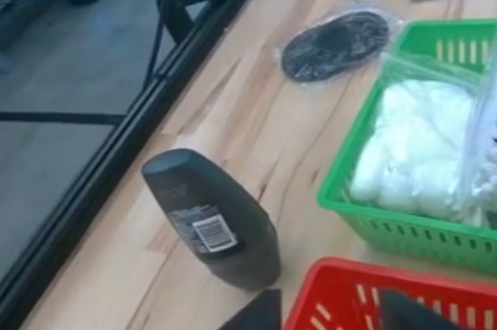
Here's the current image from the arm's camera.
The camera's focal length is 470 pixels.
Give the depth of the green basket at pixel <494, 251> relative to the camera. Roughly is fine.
21 centimeters.
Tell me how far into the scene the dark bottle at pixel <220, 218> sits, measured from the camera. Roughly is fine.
23 centimeters.
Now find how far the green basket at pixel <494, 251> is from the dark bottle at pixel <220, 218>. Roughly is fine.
13 centimeters.
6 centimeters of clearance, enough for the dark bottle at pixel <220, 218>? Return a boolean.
True
